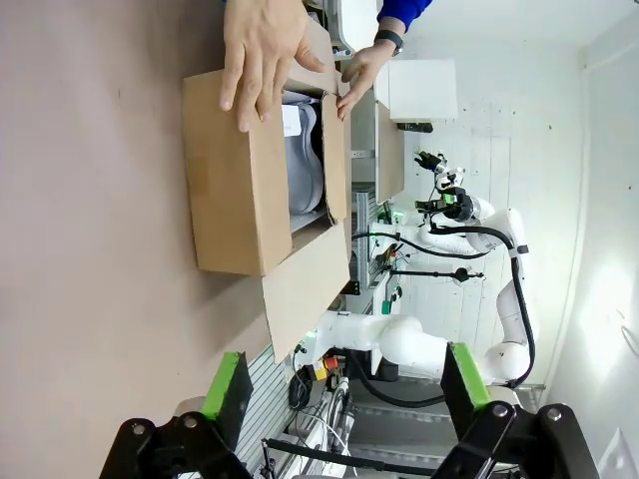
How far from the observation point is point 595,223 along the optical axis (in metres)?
2.447

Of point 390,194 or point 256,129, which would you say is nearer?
point 256,129

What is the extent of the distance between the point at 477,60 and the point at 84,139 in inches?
131.02

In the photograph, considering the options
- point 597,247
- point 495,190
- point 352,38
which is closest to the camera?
point 352,38

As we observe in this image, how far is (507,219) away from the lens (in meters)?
0.894

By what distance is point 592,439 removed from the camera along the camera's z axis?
203.0 centimetres

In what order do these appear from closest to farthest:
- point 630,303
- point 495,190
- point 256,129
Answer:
1. point 256,129
2. point 630,303
3. point 495,190

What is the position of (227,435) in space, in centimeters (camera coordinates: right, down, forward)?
(-3.0, 6.2, 10.4)

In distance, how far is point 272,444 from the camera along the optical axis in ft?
2.528

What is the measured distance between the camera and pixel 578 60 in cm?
233.5

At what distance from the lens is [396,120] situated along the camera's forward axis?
87.75 inches

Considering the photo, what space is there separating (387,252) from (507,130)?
1.663m

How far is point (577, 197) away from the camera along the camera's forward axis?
265.5 centimetres

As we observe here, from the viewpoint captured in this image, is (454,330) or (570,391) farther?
(454,330)

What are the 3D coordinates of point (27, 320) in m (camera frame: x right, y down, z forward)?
(-0.248, 0.064, 0.231)

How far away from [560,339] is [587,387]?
72.7 centimetres

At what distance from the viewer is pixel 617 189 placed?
2.055 m

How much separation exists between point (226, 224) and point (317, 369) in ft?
2.844

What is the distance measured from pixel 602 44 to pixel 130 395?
336.7cm

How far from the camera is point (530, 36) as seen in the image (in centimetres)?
231.3

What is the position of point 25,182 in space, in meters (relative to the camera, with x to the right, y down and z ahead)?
(-0.243, -0.052, 0.225)

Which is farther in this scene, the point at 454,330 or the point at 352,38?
the point at 454,330

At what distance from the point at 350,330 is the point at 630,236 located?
91.53 inches
